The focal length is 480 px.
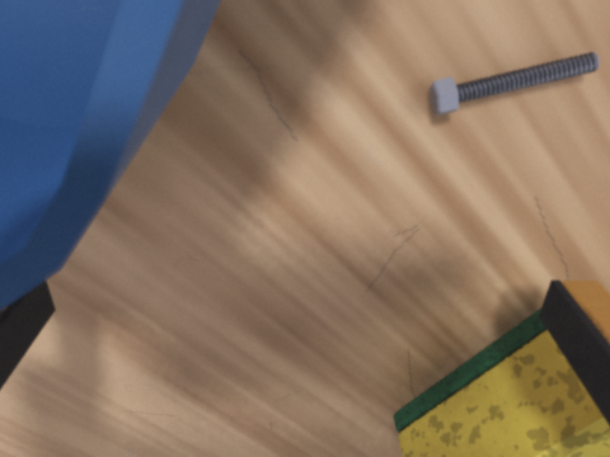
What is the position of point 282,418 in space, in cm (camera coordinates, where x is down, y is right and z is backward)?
(6.0, -0.7, -15.0)

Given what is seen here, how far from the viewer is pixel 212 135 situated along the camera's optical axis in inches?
3.93

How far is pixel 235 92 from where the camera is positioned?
0.313 feet

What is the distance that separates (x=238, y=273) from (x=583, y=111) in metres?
0.086

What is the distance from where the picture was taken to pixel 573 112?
3.98 inches

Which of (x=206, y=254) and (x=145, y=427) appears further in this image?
(x=145, y=427)

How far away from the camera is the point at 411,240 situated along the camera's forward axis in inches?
4.58

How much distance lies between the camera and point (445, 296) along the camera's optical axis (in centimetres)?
12.6

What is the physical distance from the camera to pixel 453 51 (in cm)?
9.3

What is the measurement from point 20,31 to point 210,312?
0.247ft

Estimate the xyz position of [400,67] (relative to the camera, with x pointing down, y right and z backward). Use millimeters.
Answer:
(-32, 19, -94)

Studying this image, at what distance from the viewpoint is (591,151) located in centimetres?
10.6

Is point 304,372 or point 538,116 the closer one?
point 538,116

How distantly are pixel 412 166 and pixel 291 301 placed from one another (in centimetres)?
4.7

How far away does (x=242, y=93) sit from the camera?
9.5 cm

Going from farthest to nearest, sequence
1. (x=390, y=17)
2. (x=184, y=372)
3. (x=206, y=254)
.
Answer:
(x=184, y=372), (x=206, y=254), (x=390, y=17)

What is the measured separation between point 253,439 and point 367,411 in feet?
0.126
